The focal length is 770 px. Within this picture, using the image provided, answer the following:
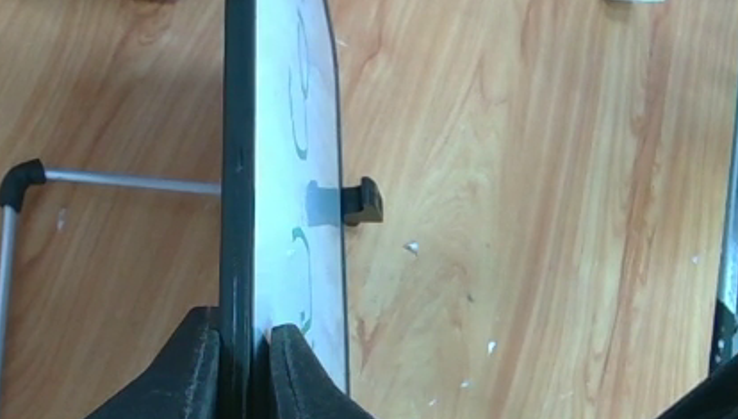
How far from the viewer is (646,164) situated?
500 mm

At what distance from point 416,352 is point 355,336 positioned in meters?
0.033

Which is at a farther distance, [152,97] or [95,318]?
[152,97]

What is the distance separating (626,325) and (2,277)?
0.328 metres

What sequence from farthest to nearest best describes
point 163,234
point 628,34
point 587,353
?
point 628,34, point 587,353, point 163,234

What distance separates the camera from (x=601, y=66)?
1.682 ft

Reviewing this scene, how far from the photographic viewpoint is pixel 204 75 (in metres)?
0.371

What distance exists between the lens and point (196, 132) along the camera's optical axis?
358 millimetres

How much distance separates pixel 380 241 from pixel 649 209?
0.188m

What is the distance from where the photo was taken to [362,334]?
365 mm

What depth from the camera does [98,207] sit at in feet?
1.058

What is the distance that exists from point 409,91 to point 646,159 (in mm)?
166

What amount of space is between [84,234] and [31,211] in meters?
0.024

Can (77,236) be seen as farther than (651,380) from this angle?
No

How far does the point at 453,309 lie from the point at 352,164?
0.088 meters

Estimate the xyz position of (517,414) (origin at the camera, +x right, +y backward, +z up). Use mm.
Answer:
(71, -391, -101)

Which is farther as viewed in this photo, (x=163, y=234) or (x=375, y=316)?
(x=375, y=316)

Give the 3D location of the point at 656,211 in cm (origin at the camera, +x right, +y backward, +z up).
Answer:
(16.8, -49.0, -0.2)

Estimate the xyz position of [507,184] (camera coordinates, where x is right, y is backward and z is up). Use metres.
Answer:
(0.073, -0.440, 0.013)

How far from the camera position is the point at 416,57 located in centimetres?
44.1

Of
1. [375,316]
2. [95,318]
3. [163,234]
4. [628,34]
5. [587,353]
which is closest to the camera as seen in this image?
[95,318]

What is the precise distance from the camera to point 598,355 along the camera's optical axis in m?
0.429

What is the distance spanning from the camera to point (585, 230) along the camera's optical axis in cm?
45.7
